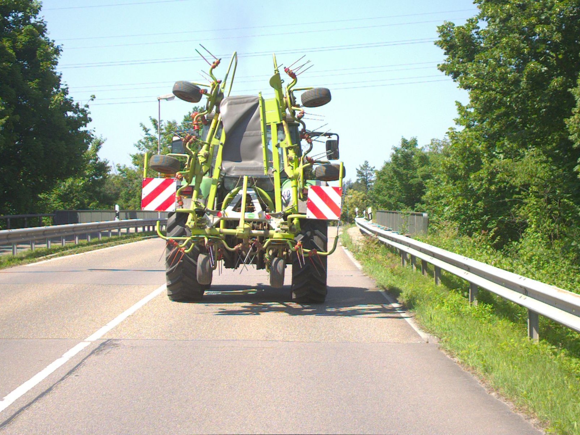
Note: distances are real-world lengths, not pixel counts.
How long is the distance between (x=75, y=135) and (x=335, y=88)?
3529 cm

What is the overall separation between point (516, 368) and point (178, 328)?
16.7 feet

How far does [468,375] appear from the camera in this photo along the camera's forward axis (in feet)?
36.1

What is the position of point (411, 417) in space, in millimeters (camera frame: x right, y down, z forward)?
(853, 1399, 8756)

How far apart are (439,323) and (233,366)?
4.05 metres

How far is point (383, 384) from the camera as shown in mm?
10437

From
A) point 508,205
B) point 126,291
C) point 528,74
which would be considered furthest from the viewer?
point 508,205

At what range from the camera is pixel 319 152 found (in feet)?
52.3

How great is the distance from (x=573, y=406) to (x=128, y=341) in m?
5.92

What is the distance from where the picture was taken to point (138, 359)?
11712 mm

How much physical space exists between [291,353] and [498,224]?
81.3 ft

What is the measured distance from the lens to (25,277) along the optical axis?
74.7 feet

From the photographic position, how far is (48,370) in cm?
1084

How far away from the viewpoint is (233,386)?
10184mm

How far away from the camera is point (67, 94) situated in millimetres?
48025

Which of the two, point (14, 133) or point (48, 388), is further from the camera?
point (14, 133)

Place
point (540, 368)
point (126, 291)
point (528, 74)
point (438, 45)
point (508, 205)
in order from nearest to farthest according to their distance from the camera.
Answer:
1. point (540, 368)
2. point (126, 291)
3. point (528, 74)
4. point (438, 45)
5. point (508, 205)

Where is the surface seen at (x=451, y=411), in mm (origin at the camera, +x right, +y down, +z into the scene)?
(1175, 1406, 9047)

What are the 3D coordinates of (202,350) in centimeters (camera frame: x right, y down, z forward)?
(-87, 131, 1233)

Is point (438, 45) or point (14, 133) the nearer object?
point (438, 45)

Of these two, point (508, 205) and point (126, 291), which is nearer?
point (126, 291)

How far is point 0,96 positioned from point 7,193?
6.19 metres

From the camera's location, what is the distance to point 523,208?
117ft
